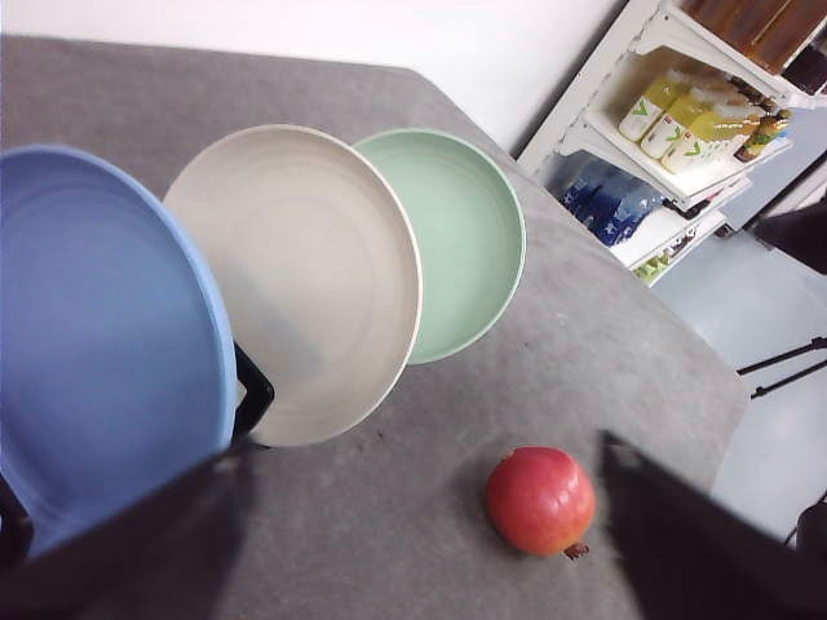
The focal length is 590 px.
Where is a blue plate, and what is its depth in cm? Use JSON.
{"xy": [119, 367], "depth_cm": 27.6}
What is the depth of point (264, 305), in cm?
40.4
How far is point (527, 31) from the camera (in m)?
1.25
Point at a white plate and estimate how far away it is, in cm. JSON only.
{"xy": [303, 233], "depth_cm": 39.3}
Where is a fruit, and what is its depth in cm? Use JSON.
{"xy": [538, 490], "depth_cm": 43.3}
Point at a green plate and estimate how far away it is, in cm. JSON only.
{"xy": [460, 203], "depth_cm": 51.0}
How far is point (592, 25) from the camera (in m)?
1.44
